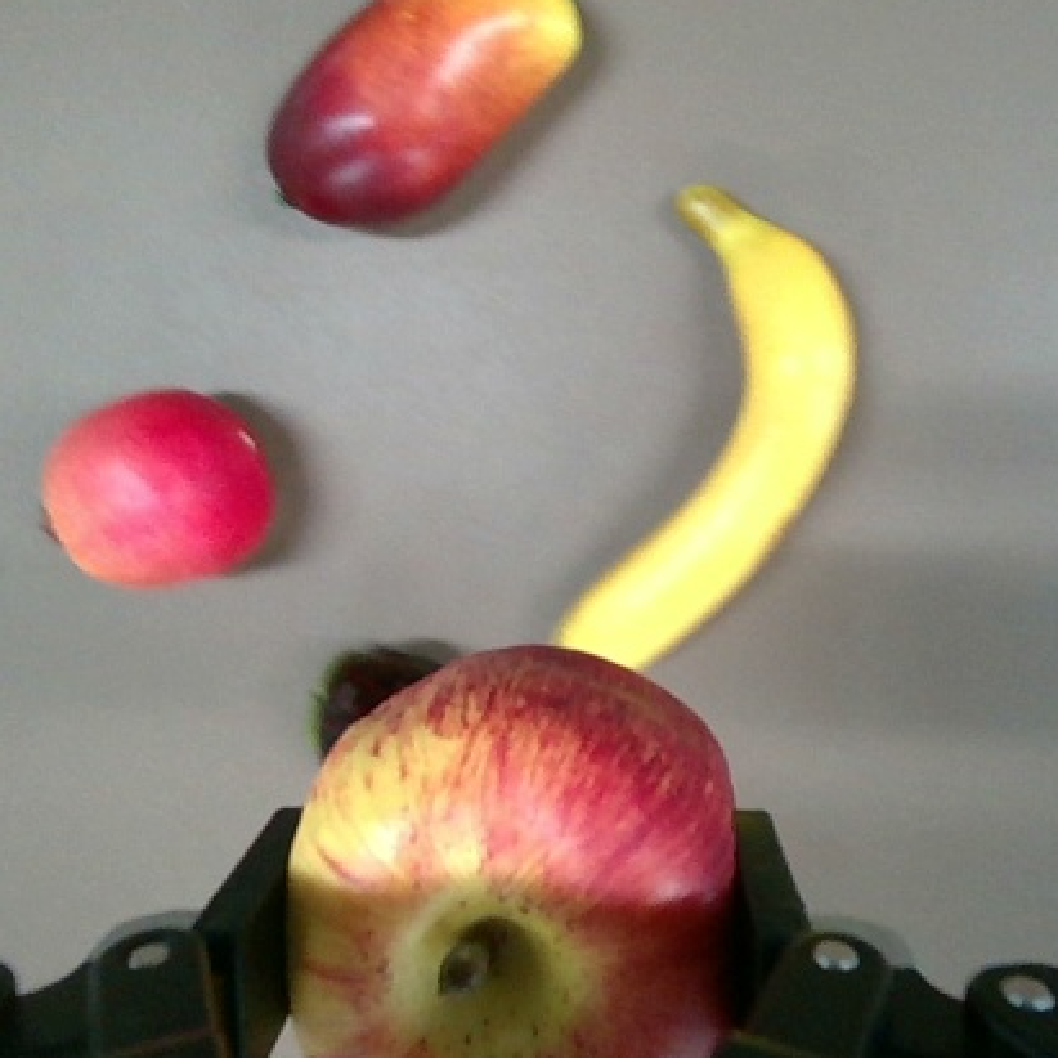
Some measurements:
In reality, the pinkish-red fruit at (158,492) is 7.8 centimetres wide.
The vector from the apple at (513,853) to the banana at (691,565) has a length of 24.2 centimetres.
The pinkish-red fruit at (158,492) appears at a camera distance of 35.0 centimetres.
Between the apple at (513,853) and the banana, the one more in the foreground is the apple.
